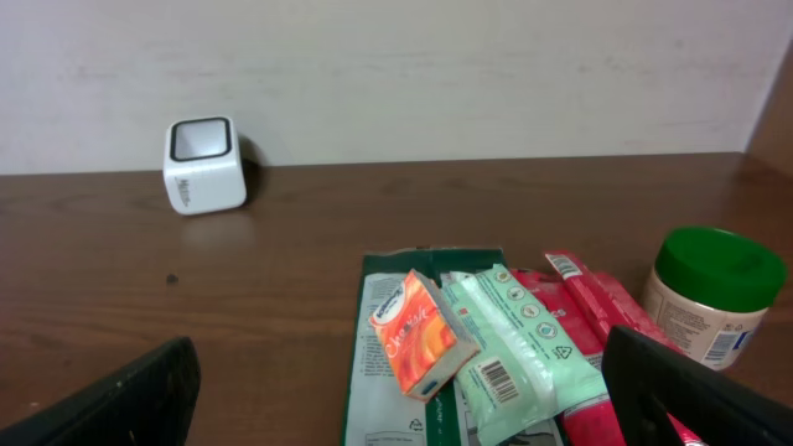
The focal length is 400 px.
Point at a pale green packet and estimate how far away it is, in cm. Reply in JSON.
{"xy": [529, 377], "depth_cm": 23.9}
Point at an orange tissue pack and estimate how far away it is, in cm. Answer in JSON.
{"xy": [428, 342], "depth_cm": 24.7}
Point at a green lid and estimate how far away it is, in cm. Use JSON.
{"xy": [716, 268], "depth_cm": 25.3}
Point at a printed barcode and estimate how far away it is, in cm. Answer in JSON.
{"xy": [493, 372], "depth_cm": 24.5}
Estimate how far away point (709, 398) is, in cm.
6.3
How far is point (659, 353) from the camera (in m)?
0.08
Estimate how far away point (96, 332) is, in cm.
33.0
